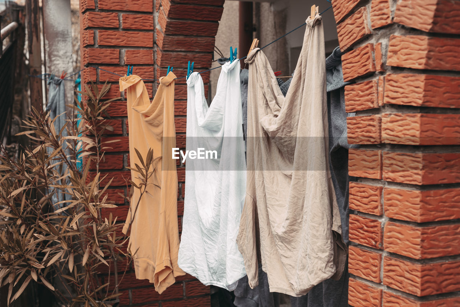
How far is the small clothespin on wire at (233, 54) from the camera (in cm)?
184.5
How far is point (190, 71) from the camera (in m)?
2.27
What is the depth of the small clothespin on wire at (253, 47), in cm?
175.7
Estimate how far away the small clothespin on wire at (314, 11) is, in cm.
139.2
